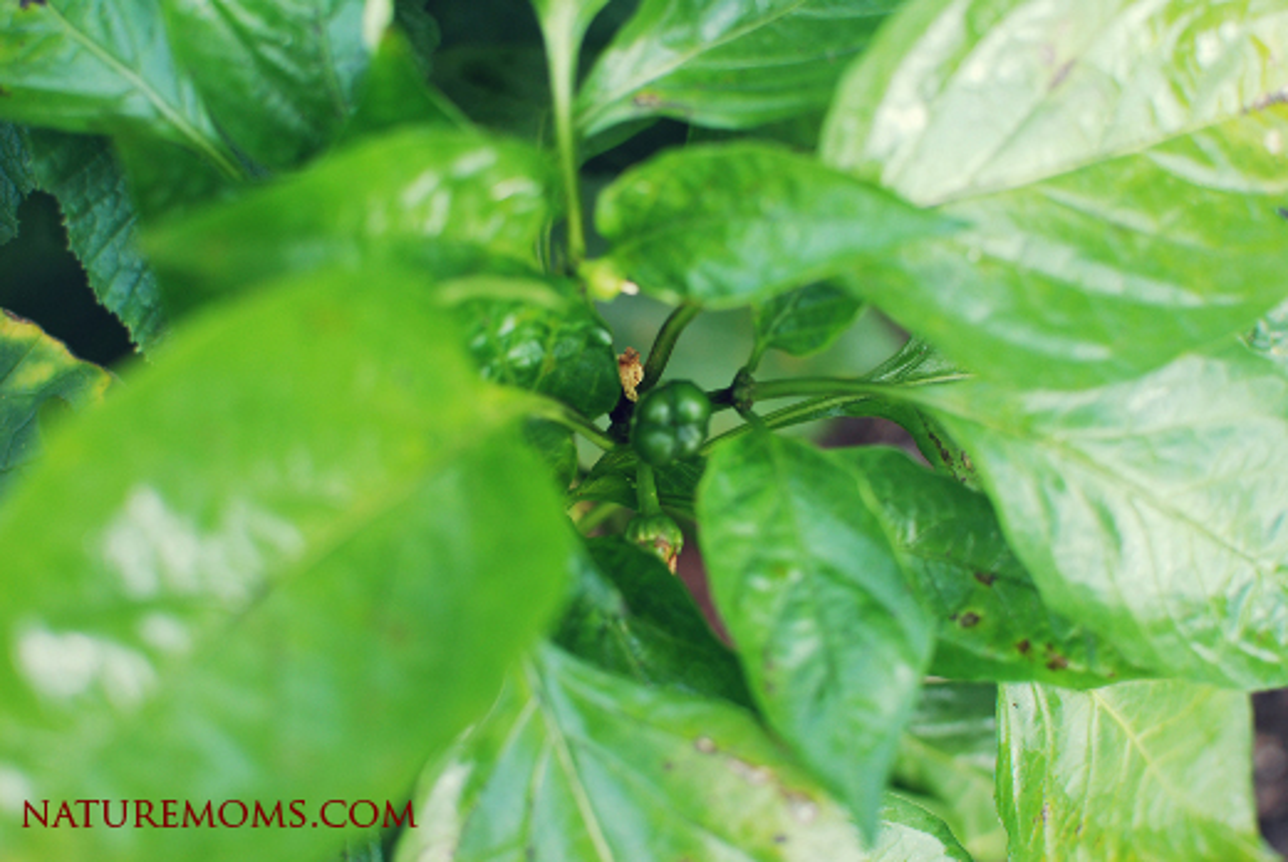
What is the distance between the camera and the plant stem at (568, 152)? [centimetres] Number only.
21.9
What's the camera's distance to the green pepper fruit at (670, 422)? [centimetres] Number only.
23.6
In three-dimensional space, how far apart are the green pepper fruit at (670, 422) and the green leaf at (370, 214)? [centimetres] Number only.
8.7
